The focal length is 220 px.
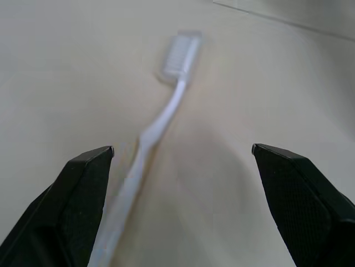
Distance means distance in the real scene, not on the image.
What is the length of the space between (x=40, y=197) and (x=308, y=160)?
8.4 centimetres

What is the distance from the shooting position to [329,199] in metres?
0.06

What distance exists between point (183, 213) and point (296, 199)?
6.4 cm

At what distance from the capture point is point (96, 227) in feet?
0.26

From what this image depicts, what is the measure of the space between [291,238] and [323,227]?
1.6cm

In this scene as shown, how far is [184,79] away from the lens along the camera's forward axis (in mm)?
147

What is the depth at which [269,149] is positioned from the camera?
0.297 feet

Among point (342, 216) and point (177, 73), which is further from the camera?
point (177, 73)

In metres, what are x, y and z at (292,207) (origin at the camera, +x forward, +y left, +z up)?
(0.071, -0.038, -0.024)

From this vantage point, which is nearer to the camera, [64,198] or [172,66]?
[64,198]

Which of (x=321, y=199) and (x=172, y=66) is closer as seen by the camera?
(x=321, y=199)

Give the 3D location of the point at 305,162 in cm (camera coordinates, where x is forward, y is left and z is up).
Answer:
(7.1, -4.3, -1.0)

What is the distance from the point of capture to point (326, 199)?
5.9cm

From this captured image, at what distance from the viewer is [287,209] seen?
0.240ft

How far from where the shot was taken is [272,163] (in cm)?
8.5

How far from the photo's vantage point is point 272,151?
0.281 feet

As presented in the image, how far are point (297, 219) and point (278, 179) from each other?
0.01 metres
